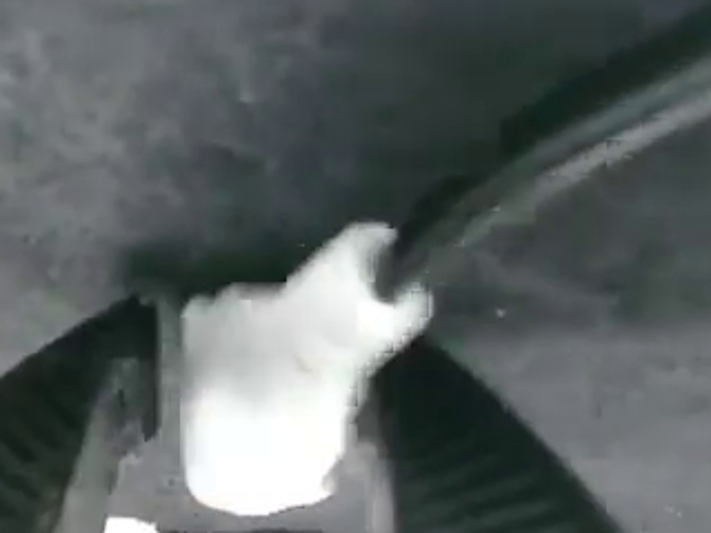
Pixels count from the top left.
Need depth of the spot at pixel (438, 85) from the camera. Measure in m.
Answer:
0.082
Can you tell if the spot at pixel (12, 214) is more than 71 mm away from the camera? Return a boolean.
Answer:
true
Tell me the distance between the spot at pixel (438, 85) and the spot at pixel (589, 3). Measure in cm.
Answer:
1.4
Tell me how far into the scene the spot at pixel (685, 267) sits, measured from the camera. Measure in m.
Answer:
0.108
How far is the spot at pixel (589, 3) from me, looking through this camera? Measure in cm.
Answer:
7.2
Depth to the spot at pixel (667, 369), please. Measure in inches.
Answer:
5.3
